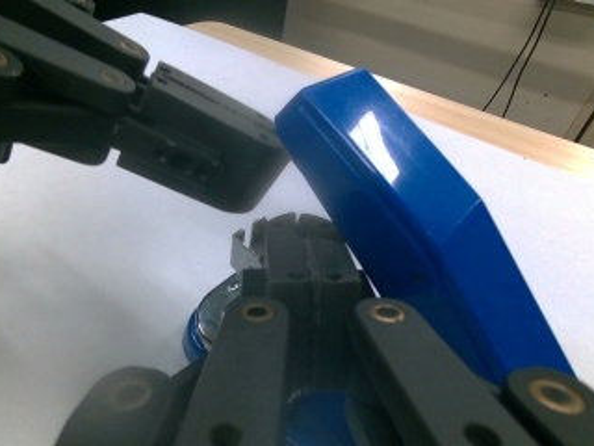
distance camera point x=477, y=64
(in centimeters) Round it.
122
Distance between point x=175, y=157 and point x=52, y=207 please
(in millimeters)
129
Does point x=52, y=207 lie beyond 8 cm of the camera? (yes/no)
Yes.
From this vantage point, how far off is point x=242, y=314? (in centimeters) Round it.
7
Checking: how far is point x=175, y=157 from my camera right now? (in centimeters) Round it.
9
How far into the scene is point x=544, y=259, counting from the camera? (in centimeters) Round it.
20
